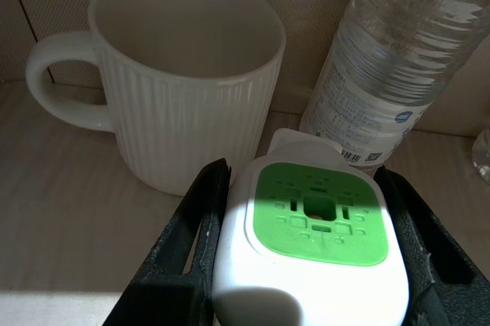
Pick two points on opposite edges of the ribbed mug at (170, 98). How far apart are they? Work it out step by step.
Real size ≈ 13.2 cm
Opposite edges: (34, 98), (271, 98)
Apparent size = 271 - 34 = 237 px
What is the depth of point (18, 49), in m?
0.232
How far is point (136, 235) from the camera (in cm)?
19.4
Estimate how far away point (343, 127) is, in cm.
20.7
